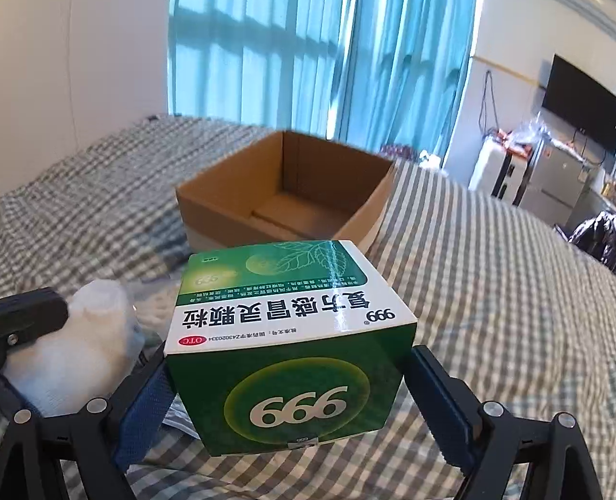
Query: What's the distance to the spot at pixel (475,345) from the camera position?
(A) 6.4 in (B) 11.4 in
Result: B
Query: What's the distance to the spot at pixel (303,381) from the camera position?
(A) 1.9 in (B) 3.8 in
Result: B
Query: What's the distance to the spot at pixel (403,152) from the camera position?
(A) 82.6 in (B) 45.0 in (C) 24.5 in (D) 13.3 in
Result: A
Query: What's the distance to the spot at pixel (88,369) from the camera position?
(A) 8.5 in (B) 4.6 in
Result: B
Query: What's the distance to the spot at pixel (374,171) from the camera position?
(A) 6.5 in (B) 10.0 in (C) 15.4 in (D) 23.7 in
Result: C
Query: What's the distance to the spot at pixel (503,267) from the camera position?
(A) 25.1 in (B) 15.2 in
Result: B
